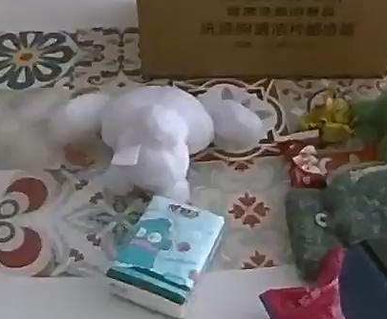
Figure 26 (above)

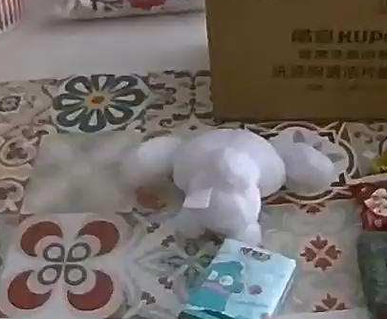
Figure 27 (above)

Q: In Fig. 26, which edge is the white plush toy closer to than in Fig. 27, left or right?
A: Left
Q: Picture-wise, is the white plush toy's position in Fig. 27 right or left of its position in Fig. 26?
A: Right
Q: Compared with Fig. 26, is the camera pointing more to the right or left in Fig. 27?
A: Left
